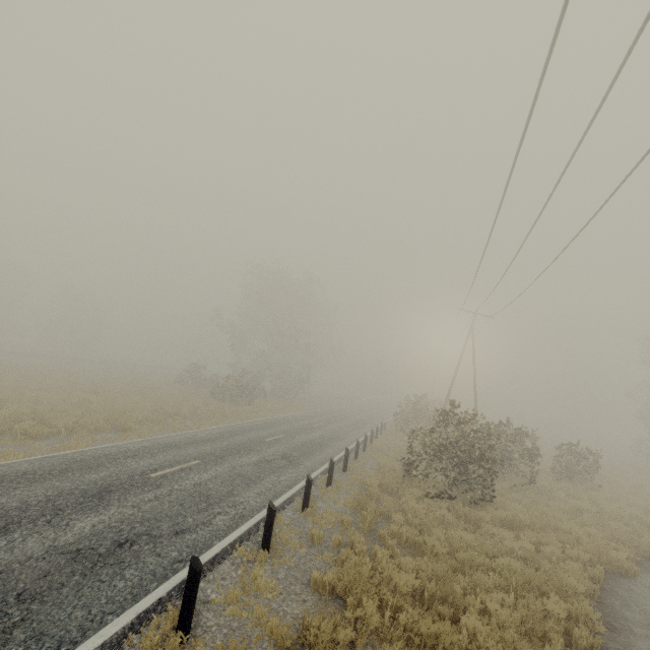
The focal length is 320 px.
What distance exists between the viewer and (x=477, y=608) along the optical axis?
21.0 feet

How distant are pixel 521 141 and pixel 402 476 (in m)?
11.9

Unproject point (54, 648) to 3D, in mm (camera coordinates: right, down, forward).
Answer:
(-3351, 4005, 4023)

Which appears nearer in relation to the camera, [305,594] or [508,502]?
[305,594]

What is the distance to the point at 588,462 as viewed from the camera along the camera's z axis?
1861 centimetres

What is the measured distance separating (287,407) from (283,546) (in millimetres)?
26576

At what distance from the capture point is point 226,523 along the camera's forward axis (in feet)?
25.5

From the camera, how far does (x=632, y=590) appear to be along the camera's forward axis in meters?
8.61

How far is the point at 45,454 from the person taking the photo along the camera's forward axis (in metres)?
10.6

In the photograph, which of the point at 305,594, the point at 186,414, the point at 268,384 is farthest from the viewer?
the point at 268,384

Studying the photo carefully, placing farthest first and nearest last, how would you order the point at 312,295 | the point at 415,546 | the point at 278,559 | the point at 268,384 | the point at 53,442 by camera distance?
1. the point at 268,384
2. the point at 312,295
3. the point at 53,442
4. the point at 415,546
5. the point at 278,559

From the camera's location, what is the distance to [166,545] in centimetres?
644

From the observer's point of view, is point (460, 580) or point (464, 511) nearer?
point (460, 580)

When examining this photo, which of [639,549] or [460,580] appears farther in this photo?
[639,549]

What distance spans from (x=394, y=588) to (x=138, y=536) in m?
5.34

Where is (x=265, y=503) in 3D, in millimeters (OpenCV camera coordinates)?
(-1698, 5094, 9289)

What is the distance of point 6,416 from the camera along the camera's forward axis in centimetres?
1287

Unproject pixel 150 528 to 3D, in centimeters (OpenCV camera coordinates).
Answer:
(-370, 433, 691)
